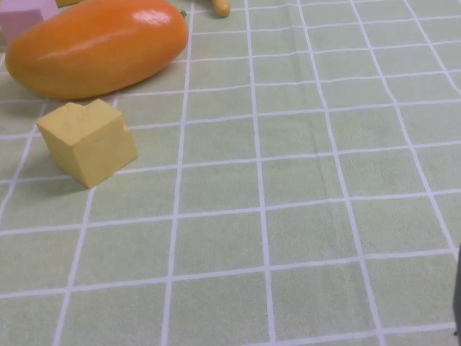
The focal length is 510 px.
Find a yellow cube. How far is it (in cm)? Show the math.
Position in the image: (87, 134)
Endpoints: (69, 102), (109, 176)
Size in the image = √((109 − 69)² + (176 − 102)²) = 84 px
Real size ≈ 4.8 cm
Distance from the camera = focal length × real size / size in the image = 510 × 4.8 / 84 = 29.1 cm
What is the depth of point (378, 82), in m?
0.364
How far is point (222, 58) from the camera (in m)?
0.392
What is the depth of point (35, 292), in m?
0.245
